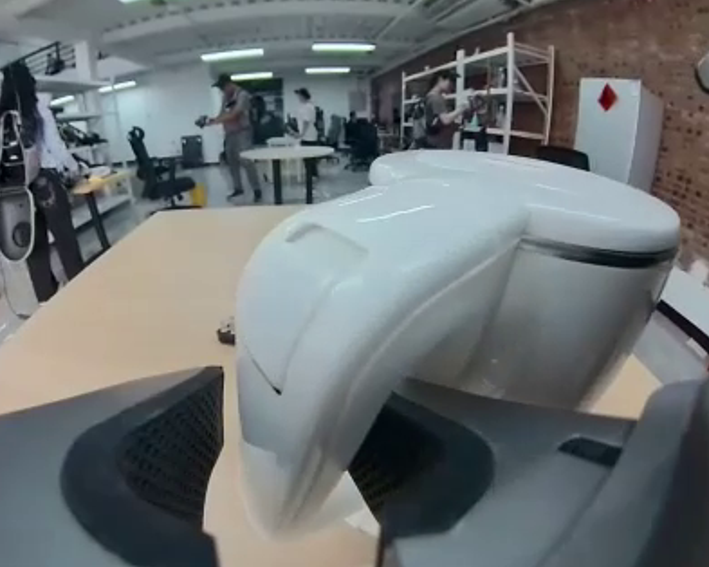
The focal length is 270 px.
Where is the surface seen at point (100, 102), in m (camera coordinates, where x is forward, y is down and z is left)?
(2.255, -2.588, 3.572)

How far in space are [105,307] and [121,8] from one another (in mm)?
4284

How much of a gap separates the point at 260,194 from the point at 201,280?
333.5cm

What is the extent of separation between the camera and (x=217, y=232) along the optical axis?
66.5cm

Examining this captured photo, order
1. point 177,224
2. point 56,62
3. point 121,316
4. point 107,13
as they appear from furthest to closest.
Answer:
point 56,62
point 107,13
point 177,224
point 121,316

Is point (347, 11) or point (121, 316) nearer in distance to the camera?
point (121, 316)

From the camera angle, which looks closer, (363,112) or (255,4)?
(255,4)

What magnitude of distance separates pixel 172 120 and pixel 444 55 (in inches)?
210.19

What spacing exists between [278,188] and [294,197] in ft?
2.983

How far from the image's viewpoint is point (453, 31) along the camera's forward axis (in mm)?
3322

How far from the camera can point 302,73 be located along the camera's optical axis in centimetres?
445.3

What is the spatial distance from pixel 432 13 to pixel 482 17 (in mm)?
781

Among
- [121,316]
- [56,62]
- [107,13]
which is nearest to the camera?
[121,316]

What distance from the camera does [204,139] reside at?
14.596 ft

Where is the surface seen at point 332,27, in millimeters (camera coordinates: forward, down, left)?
(3669, -4544, 104)

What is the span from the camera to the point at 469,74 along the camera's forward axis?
3.165 meters

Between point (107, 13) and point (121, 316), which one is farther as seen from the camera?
point (107, 13)

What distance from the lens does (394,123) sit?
5.233m

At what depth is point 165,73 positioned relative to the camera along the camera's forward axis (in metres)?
3.436

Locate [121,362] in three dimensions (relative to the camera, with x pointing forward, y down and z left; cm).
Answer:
(26.9, 11.6, 28.9)

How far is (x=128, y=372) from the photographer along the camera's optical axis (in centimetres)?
26.0

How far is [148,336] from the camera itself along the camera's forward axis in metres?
0.317

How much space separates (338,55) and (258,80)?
1727 mm
